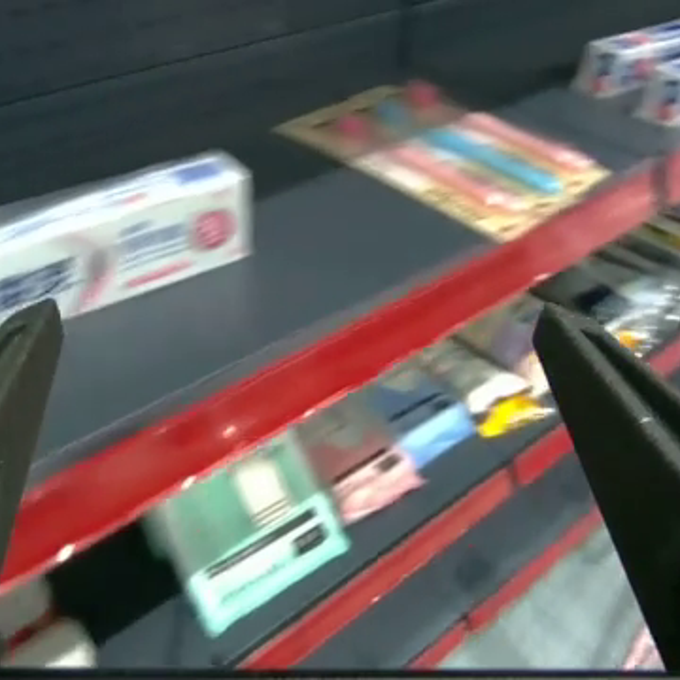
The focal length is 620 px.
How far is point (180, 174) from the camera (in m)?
0.37
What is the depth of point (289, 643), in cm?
64.8
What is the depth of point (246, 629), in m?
0.64
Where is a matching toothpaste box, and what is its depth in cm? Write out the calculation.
Position in the image: (78, 246)
Endpoints: (59, 190), (100, 308)
Span in the image = √((100 − 59)² + (308 − 190)²) = 125 px
Actual span ≈ 7.2 cm
Depth = focal length × actual span / span in the image = 620 × 7.2 / 125 = 35.7 cm
